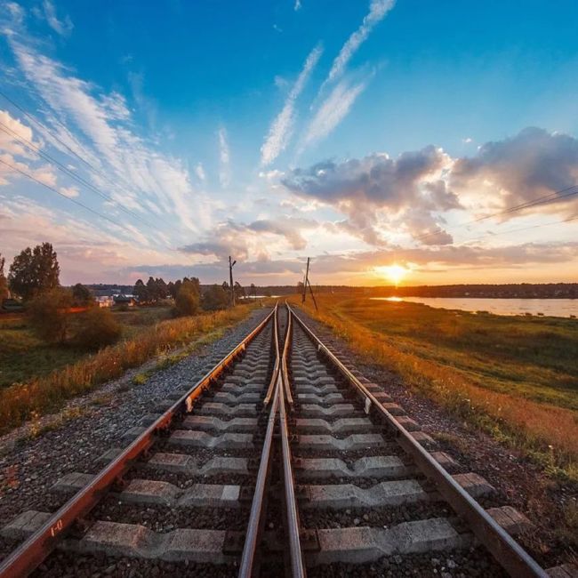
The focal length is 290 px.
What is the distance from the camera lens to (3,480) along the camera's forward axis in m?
3.32

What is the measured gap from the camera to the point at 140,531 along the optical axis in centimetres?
240

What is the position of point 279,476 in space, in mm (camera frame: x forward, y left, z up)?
(3098, 100, -1998)

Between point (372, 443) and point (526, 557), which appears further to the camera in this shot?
point (372, 443)

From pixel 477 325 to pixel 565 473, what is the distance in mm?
36097

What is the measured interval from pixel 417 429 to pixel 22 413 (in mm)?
6927

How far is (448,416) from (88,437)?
5937 millimetres

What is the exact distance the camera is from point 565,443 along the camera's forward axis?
438 centimetres

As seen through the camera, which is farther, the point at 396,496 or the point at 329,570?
the point at 396,496

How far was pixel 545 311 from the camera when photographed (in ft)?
202

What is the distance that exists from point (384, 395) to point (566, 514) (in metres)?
3.12

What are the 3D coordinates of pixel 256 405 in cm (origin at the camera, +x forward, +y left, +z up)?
(508, 57, -205)

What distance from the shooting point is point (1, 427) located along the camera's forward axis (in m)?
4.86

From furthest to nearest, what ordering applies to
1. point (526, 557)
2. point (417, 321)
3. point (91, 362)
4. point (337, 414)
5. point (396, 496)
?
point (417, 321)
point (91, 362)
point (337, 414)
point (396, 496)
point (526, 557)

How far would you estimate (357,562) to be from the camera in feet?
7.36

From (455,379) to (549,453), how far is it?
5.64 metres

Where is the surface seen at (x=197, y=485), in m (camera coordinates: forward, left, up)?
(2.98, 0.94, -2.03)

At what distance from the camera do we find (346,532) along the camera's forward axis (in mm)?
2424

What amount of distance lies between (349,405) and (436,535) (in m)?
2.67

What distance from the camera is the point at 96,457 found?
3.70m

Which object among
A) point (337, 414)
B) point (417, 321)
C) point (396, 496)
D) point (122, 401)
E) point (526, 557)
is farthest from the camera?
point (417, 321)

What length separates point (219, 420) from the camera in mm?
4531

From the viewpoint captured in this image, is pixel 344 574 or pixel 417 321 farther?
pixel 417 321
